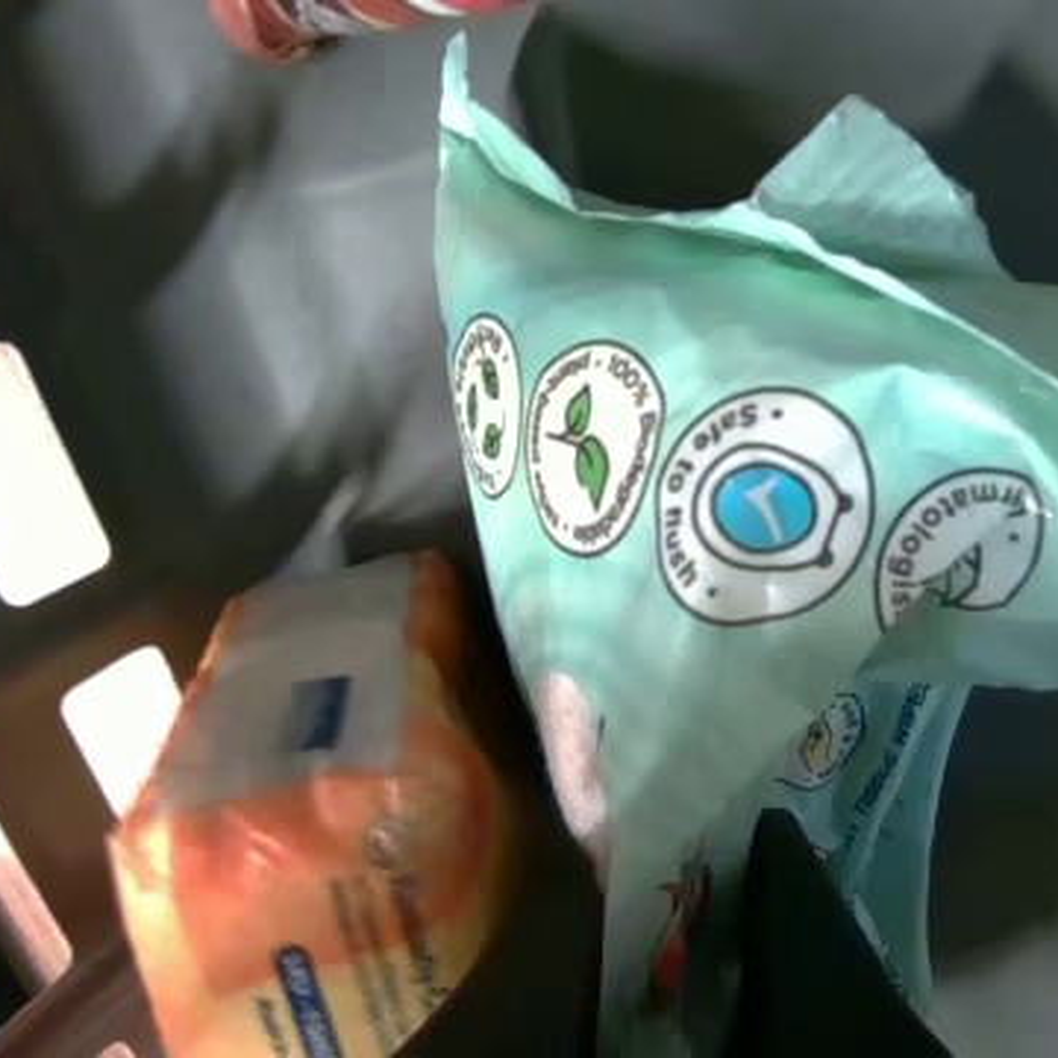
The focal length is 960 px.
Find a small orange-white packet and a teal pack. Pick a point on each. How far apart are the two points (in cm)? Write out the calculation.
Small orange-white packet: pixel (310, 839), depth ≈ 7.9 cm
Teal pack: pixel (859, 486), depth ≈ 7.5 cm
Difference in the image plane ≈ 5.3 cm
Depth difference = 7.9 - 7.5 = 0.4 cm
Distance = √(difference in the image plane² + depth difference²) = √(5.3² + 0.4²) = 5.3 cm
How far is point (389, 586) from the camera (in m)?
0.108
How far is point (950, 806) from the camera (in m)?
0.113
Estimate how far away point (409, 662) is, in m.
0.093
